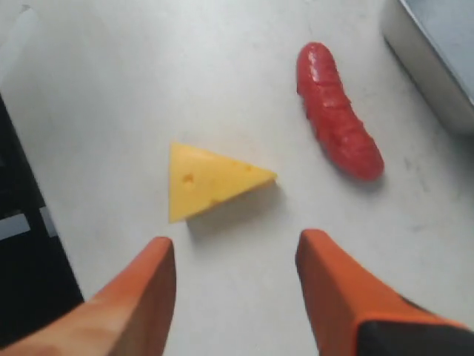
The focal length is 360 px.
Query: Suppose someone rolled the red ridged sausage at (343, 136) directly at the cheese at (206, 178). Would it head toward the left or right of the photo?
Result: left
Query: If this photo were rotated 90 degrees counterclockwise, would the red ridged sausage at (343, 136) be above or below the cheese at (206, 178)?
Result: above
